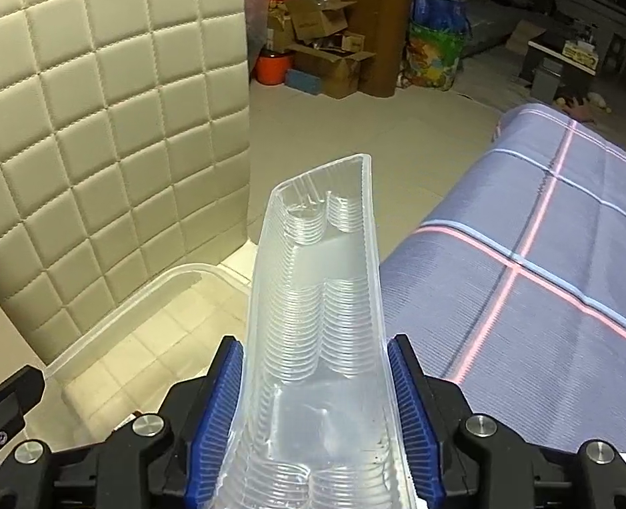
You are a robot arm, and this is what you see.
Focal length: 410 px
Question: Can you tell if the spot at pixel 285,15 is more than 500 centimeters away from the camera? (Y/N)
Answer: N

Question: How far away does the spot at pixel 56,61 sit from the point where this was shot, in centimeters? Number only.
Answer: 29.0

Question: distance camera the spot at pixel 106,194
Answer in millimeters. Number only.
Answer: 405

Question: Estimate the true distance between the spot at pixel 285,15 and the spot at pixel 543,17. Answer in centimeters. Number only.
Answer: 405.1

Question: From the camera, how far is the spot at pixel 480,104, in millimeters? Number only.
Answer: 2361

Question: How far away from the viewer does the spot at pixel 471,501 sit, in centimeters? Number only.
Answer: 6.1

